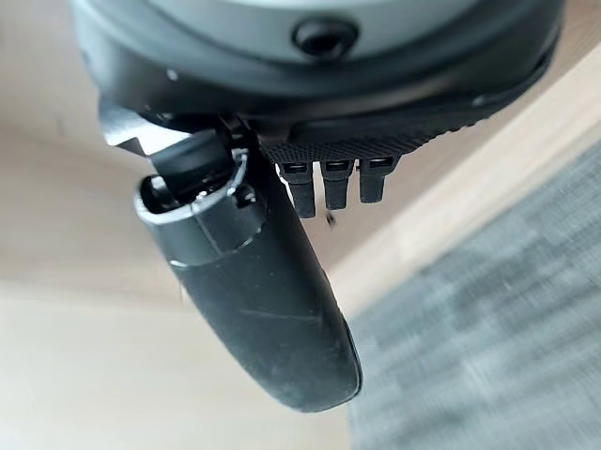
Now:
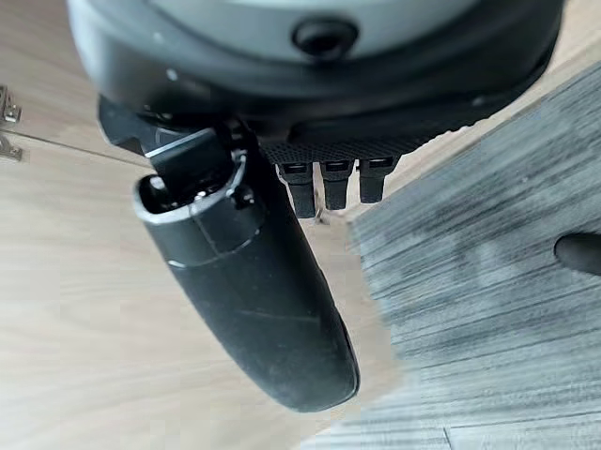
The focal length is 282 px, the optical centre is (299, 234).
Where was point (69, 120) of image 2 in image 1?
[45, 277]
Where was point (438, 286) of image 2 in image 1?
[459, 412]
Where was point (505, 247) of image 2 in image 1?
[523, 364]
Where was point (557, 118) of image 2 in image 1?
[536, 226]
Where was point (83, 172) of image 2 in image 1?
[51, 335]
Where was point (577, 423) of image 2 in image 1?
out of view
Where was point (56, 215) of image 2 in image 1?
[13, 393]
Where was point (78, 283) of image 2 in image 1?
out of view
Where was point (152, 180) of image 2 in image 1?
on the gripper
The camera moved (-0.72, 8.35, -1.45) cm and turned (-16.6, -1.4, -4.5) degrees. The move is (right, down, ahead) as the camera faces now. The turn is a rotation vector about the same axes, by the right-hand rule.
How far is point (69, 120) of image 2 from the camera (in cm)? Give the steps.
In image 1: (45, 277)
Lens distortion: small
With the camera's turn undone = (45, 277) rotated by (16.6, 1.4, 4.5) degrees = (56, 175)
Parallax in y = 175 - 120 = 55 px
Pixels from centre = 175 - 234 = -59 px
Depth = (focal length * move down - pixels from centre * move ahead) / parallax = (282 * 8.35 - (-59) * (-1.45)) / 55 = (2354.7 - 85.55) / 55 = 2269.15 / 55 = 41.3 cm
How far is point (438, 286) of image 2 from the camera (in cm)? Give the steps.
In image 1: (459, 412)
Lens distortion: small
With the camera's turn undone = (459, 412) rotated by (16.6, 1.4, 4.5) degrees = (437, 325)
Parallax in y = 325 - 286 = 39 px
Pixels from centre = 325 - 234 = 91 px
Depth = (focal length * move down - pixels from centre * move ahead) / parallax = (282 * 8.35 - 91 * (-1.45)) / 39 = (2354.7 - (-131.95)) / 39 = 2486.65 / 39 = 63.8 cm
